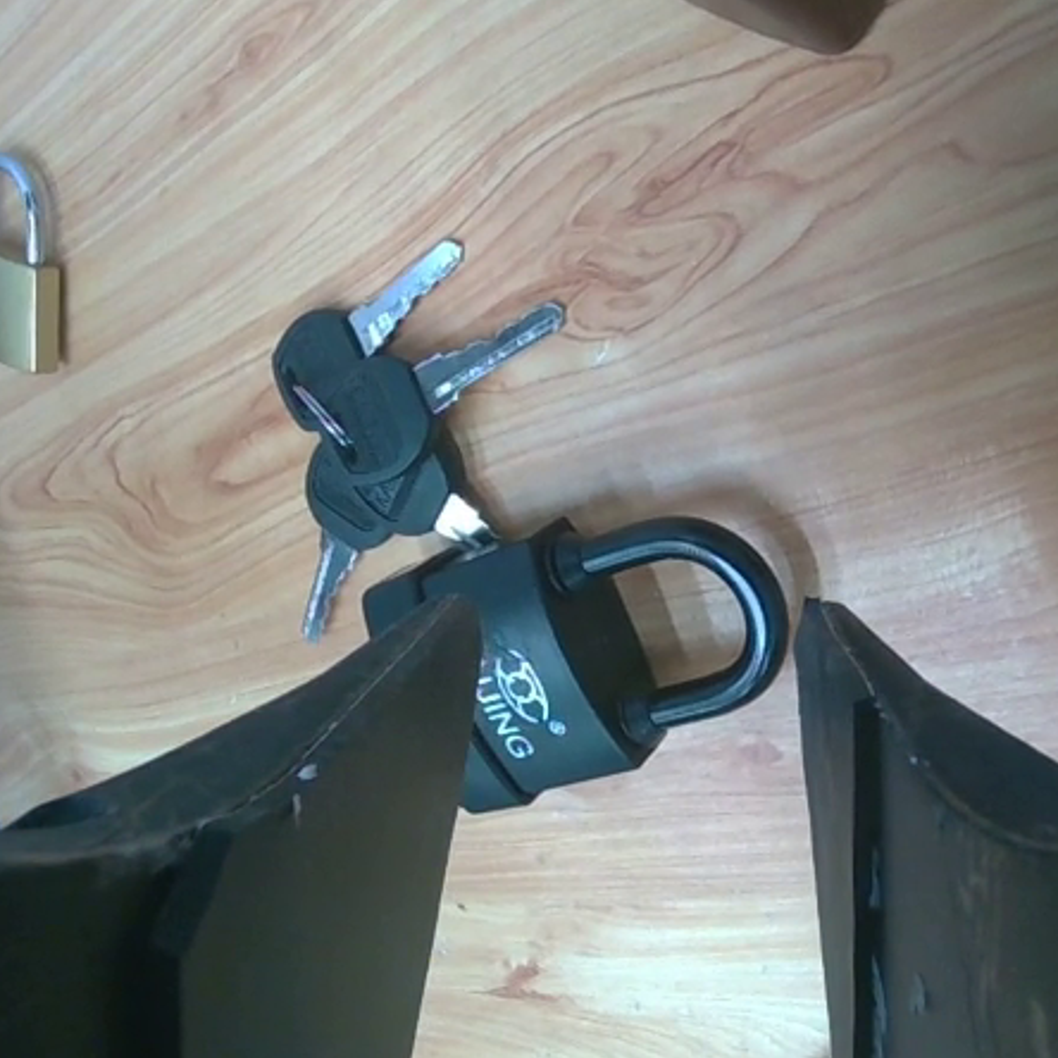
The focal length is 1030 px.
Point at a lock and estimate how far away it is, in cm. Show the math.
Location: (573, 718)
Opposite edges: (548, 525), (626, 771)
Span in the image = sqrt((626 - 548)^2 + (771 - 525)^2) = 258 px
Physical span ≈ 5.2 cm
Distance from the camera = focal length * physical span / span in the image = 1030 * 5.2 / 258 = 20.8 cm
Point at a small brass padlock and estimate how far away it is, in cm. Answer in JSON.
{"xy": [10, 289], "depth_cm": 28.3}
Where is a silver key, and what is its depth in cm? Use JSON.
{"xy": [375, 320], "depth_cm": 23.1}
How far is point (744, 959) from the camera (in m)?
0.231
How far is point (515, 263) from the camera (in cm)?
21.2
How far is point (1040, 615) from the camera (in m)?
0.178
